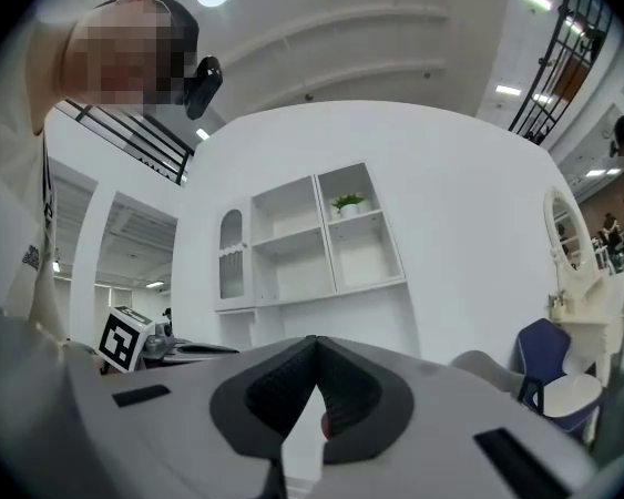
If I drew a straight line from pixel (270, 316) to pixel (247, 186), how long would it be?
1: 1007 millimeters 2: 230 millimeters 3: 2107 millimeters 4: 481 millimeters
1
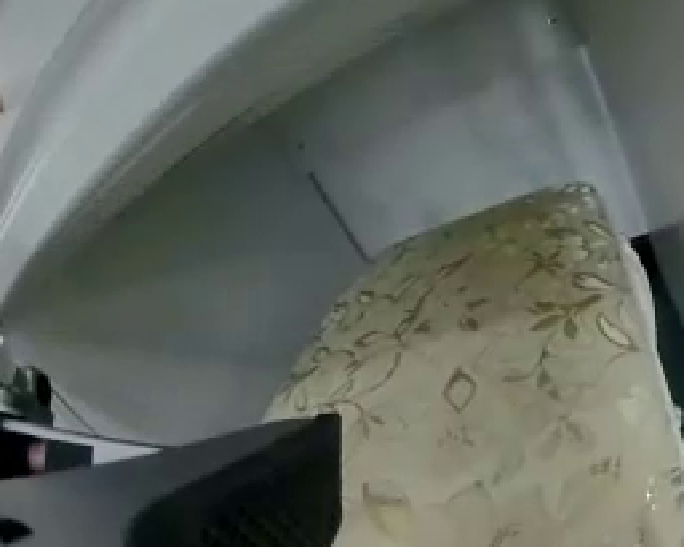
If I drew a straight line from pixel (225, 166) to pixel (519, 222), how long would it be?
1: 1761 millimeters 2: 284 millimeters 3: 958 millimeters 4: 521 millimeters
4
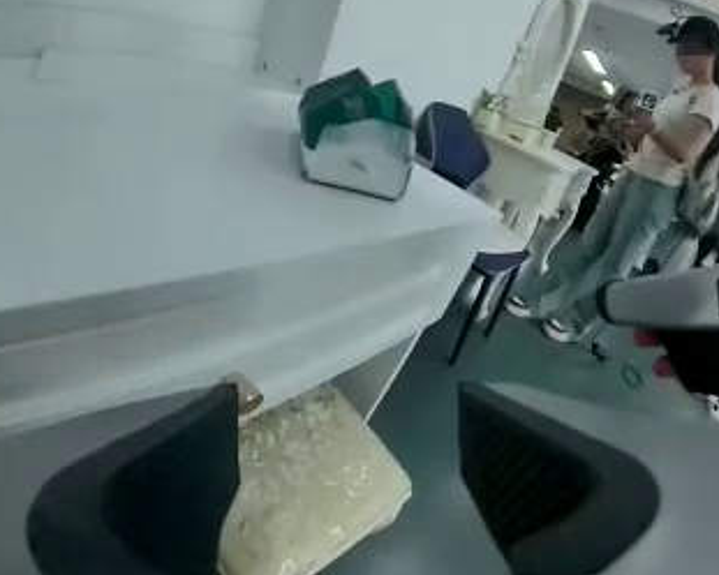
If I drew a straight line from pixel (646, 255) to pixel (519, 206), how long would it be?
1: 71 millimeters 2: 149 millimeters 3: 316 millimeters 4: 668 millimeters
4
